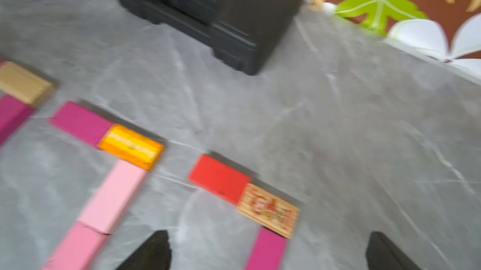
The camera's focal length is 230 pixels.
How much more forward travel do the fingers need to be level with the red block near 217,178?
131 mm
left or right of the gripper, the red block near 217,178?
left
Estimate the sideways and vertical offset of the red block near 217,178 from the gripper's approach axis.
left: 57 mm; down: 82 mm
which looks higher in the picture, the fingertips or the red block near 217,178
the red block near 217,178
